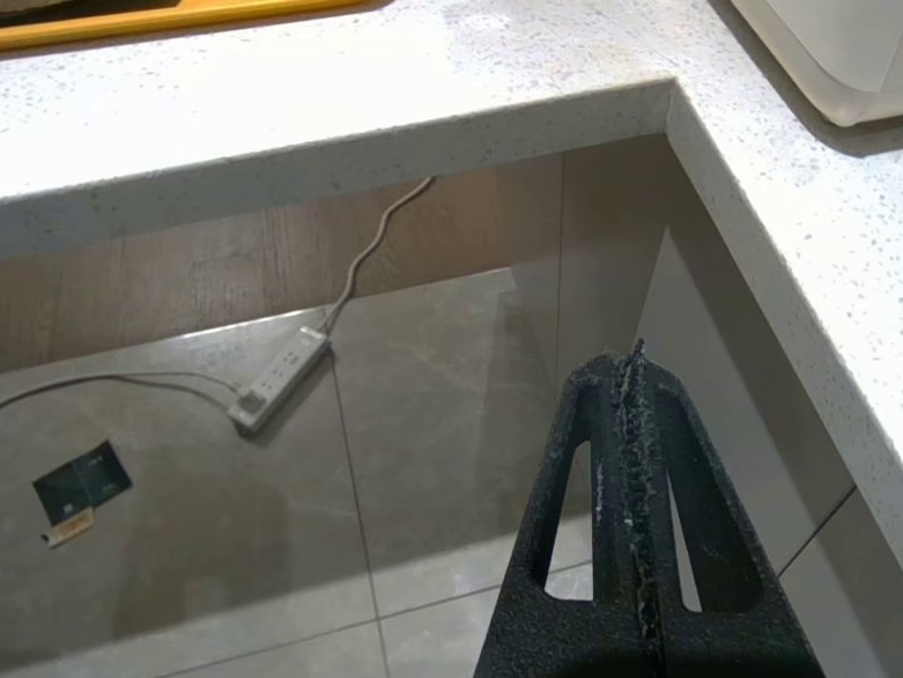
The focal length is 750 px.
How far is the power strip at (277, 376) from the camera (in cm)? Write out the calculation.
True span ≈ 21.7 cm
Endpoints: (237, 425), (317, 329)
Span in pixels = √((317 − 237)² + (425 − 329)²) = 125 px
Distance = focal length × true span / span in pixels = 750 × 21.7 / 125 = 130.2 cm
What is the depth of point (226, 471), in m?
1.196
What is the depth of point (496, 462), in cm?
122.2
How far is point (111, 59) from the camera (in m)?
0.407
